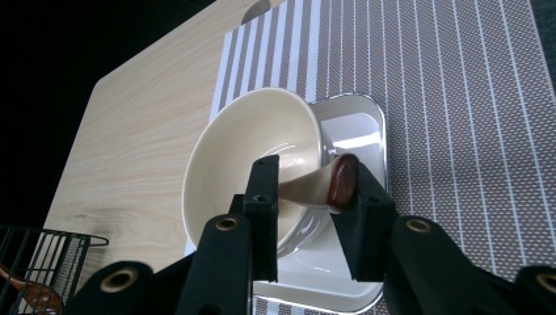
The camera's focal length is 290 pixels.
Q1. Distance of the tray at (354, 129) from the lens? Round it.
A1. I'd say 22 centimetres.

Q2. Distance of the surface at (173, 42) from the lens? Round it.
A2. I'd say 51 centimetres.

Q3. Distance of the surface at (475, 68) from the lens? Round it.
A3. I'd say 19 centimetres.

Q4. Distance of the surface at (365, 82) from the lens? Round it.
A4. I'd say 24 centimetres.

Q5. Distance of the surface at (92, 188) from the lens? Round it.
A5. I'd say 51 centimetres.

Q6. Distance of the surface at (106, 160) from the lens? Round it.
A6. I'd say 51 centimetres.

